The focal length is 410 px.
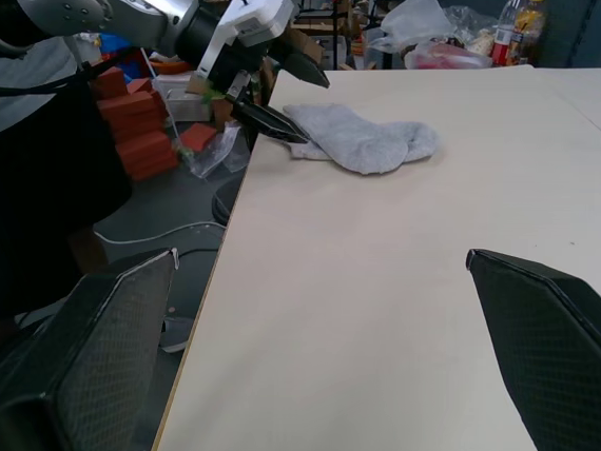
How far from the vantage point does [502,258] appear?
0.304 ft

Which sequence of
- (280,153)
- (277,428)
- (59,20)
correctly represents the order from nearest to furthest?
(277,428) → (59,20) → (280,153)

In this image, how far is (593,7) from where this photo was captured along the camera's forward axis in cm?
79.8

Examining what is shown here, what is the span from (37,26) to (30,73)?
273 millimetres

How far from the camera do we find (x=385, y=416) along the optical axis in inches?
7.78

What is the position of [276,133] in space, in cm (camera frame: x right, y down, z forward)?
(-2.3, -8.6, 38.5)

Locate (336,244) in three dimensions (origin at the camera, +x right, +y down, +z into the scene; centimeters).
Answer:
(2.7, 1.5, 31.6)

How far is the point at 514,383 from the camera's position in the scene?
0.276ft

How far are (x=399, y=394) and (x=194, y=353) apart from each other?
12.0cm

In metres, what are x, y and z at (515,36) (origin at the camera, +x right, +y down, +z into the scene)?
(0.474, -0.419, 0.894)

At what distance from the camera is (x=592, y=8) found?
800 mm

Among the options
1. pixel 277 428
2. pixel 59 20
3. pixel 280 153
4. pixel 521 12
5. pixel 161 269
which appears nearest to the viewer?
pixel 161 269

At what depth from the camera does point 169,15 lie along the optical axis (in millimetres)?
313

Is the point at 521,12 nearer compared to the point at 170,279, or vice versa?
the point at 170,279

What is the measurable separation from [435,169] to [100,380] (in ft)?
1.221

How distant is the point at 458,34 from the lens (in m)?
1.033

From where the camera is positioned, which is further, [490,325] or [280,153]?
[280,153]

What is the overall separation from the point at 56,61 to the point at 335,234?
1.647 ft

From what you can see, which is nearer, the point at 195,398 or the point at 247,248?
the point at 195,398

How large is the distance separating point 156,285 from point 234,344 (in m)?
0.168

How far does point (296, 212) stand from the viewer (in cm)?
35.4

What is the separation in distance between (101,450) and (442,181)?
357mm

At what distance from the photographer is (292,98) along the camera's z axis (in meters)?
0.549
